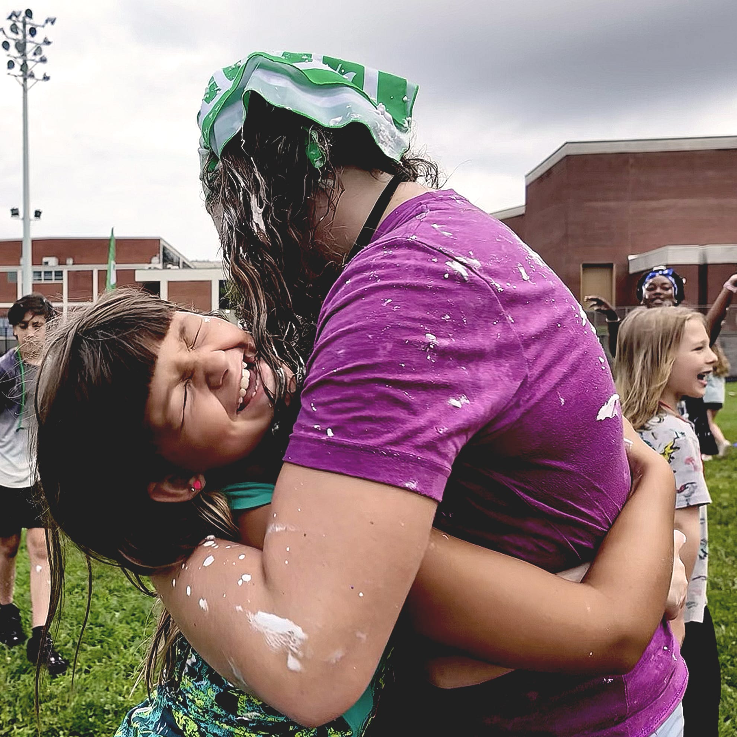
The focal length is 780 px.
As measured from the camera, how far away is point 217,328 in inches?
54.8

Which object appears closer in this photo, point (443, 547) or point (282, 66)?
point (443, 547)

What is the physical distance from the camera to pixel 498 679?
4.16 ft

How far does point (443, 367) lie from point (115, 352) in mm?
572

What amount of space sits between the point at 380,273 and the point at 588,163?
38773 mm

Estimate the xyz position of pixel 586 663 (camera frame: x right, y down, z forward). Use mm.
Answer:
(313, 423, 1121)

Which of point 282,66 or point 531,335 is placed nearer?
point 531,335

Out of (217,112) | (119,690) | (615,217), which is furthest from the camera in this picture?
(615,217)

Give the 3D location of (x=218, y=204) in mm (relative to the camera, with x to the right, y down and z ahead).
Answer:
(-288, -315, 1501)

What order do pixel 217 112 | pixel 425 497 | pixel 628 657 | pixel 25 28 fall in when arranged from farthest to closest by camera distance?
pixel 25 28, pixel 217 112, pixel 628 657, pixel 425 497

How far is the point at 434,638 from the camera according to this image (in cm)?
114

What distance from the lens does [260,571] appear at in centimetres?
101

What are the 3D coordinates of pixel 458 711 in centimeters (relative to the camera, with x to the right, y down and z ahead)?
(15, 57, 130)

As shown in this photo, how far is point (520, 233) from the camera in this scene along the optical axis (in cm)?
4409

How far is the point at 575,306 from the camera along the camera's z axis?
47.8 inches

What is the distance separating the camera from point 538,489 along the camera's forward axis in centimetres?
118

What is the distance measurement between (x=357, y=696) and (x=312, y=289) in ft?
2.51

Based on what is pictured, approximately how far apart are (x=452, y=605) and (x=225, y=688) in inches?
21.5

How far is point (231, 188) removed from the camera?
1430mm

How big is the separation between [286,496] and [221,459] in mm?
387

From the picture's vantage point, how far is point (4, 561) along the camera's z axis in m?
5.22

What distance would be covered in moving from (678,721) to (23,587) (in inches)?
237

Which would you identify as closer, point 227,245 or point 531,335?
point 531,335
